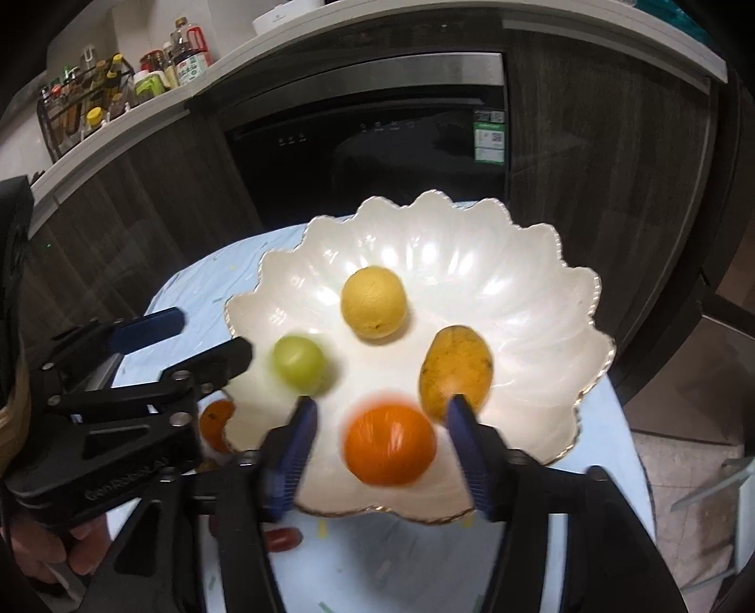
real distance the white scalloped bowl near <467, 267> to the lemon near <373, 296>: 11 centimetres
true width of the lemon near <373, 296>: 5 centimetres
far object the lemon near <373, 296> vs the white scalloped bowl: The white scalloped bowl
